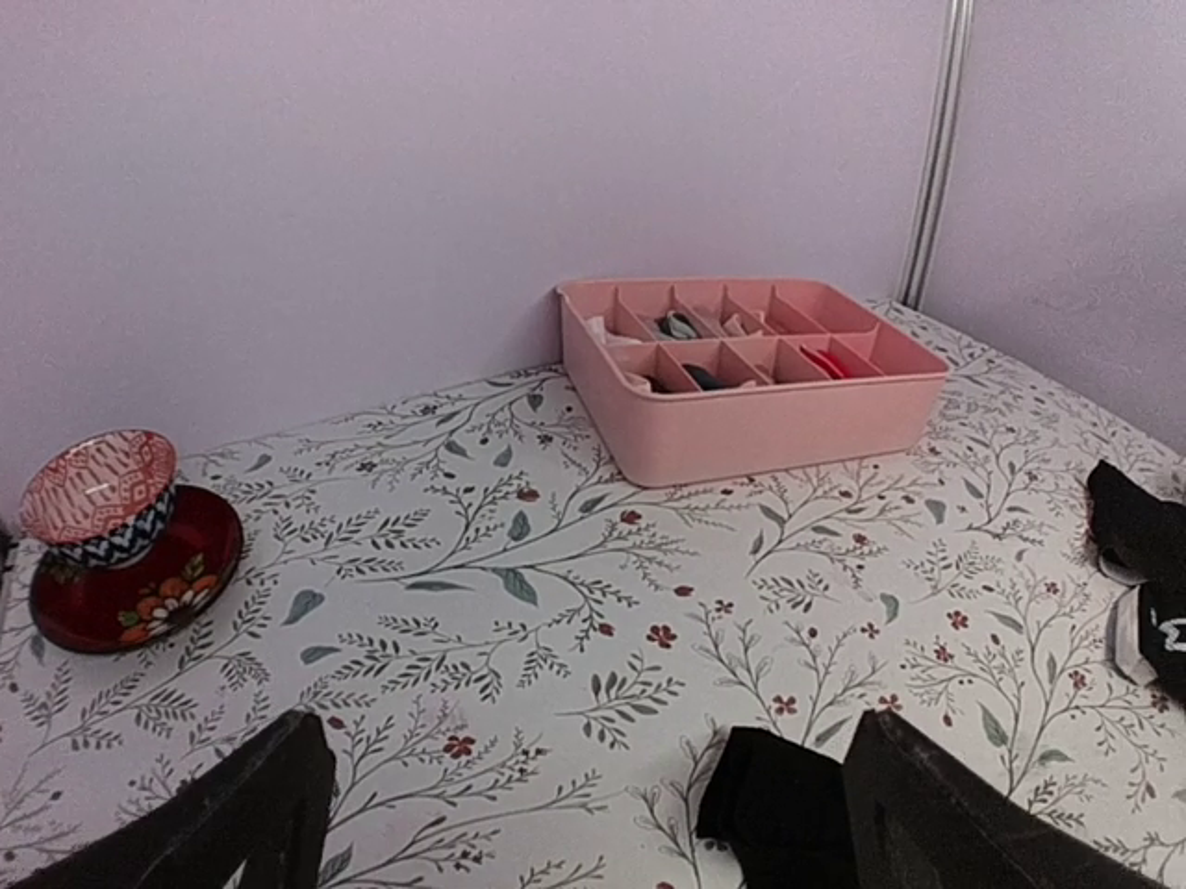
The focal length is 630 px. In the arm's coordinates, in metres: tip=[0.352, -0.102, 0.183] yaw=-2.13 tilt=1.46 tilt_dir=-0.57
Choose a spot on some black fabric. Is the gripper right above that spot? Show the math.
Black fabric: at (771, 804)
Going straight down, the gripper lands: below the image
Error right in the image ≈ 0.082 m
Error up in the image ≈ 0.056 m
Image right, in the arm's axes = (cos(yaw), sin(yaw)) = (cos(-2.13), sin(-2.13)) = (-0.531, -0.848)
Image up, in the arm's axes = (-sin(yaw), cos(yaw)) = (0.848, -0.531)
Move = error right × image right + error up × image up = 0.082 × (-0.531, -0.848) + 0.056 × (0.848, -0.531) = (0.004, -0.099) m
New position = tip + move = (0.352, -0.102) + (0.004, -0.099) = (0.356, -0.201) m
Length of the move = √(0.004² + (-0.099)²) = 0.099 m
Lined up (within 0.02 m)? 0.099 ≥ 0.02, so no
